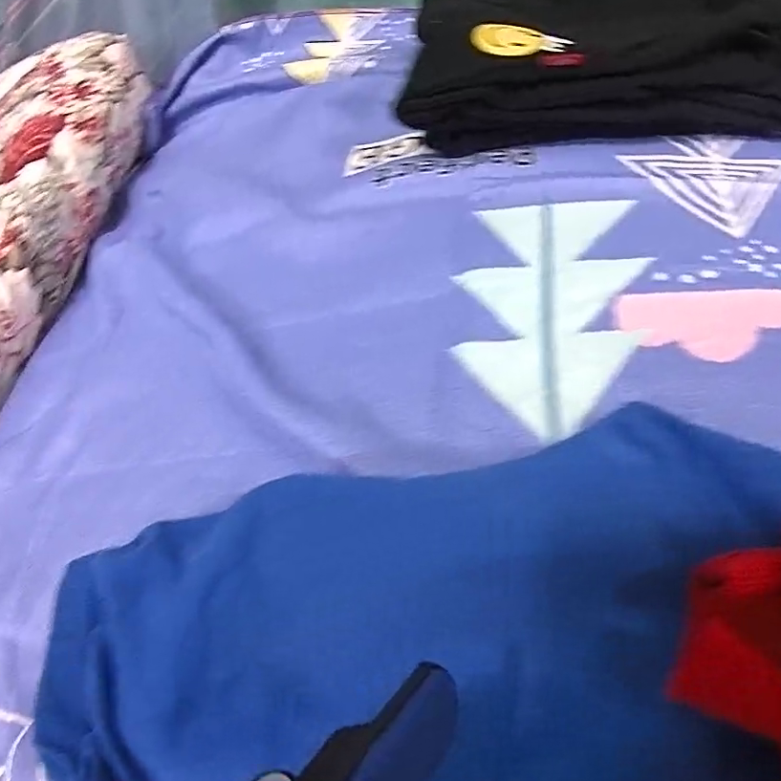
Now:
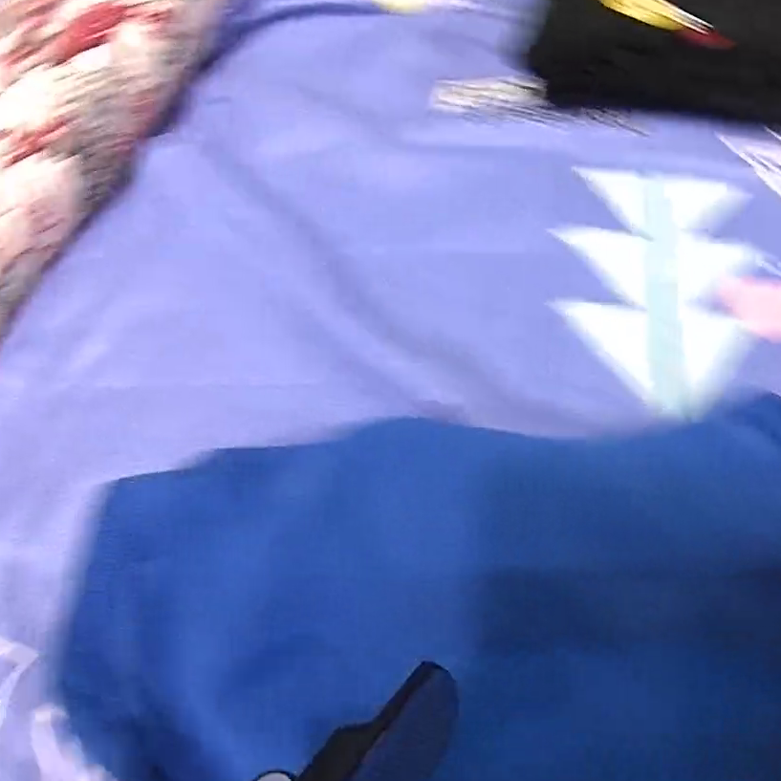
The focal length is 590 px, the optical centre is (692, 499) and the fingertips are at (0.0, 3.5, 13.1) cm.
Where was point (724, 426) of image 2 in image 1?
[590, 441]
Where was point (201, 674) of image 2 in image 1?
[153, 723]
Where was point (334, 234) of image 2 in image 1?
[254, 311]
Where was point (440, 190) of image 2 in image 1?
[347, 253]
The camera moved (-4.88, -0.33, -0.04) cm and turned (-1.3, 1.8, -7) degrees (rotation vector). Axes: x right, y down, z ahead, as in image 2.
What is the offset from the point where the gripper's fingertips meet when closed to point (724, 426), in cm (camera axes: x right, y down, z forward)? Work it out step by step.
In image 1: (590, 441)
Lens distortion: small
With the camera's turn undone = (590, 441) rotated by (1.3, -1.8, 7) degrees = (579, 414)
Disparity in x = 579 − 724 = -145 px
Pixels from centre = 579 − 692 = -113 px
Depth = (focal length × move right − pixels from centre × move ahead) ÷ disparity = (590 × (-4.88) − (-113) × (-0.04)) ÷ (-145) = (-2879.2 − 4.52) ÷ (-145) = -2883.72 ÷ (-145) = 19.9 cm
Right of the camera = (x − centre x) × depth ÷ focal length = (724 − 692) × 19.9 ÷ 590 = 1.1 cm
Down from the camera = (y − centre y) × depth ÷ focal length = (426 − 499) × 19.9 ÷ 590 = -2.5 cm
From the fingertips = (right, down, depth) − fingertips = (1.1, -2.5, 19.9) − (0.0, 3.5, 13.1) = (1.1, -6.0, 6.8) cm
Would closing now pinch that exact spot? no
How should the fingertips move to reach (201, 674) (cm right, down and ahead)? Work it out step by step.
In image 1: (153, 723)
Lens distortion: too large to triangulate
Depth ≈ 11.8 cm
Right of the camera ≈ -13.9 cm
Down from the camera ≈ 5.0 cm
From the fingertips = (right, down, depth) − fingertips = (-13.9, 5.0, 11.8) − (0.0, 3.5, 13.1) = (-13.9, 1.5, -1.3) cm
Would closing now pinch that exact spot? no
